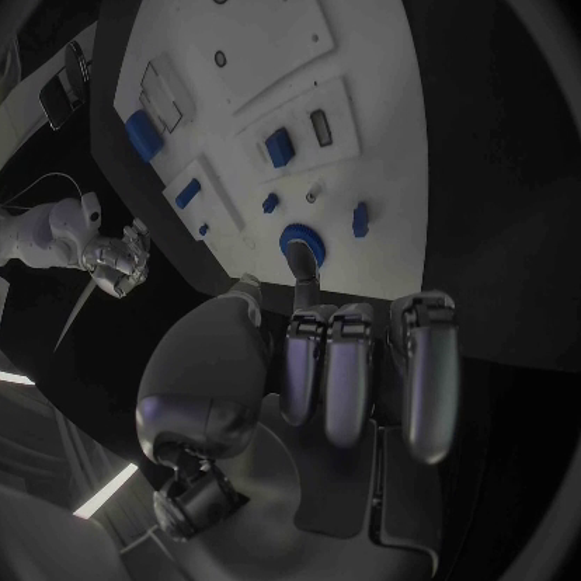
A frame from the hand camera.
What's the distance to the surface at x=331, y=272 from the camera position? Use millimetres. about 261 millimetres
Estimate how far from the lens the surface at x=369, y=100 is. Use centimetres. about 10.3 centimetres
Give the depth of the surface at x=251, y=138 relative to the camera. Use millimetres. about 158 millimetres
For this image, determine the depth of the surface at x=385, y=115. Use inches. about 4.2 inches
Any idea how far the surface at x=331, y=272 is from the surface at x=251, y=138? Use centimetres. about 17.0 centimetres
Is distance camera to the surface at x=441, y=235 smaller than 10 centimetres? nope
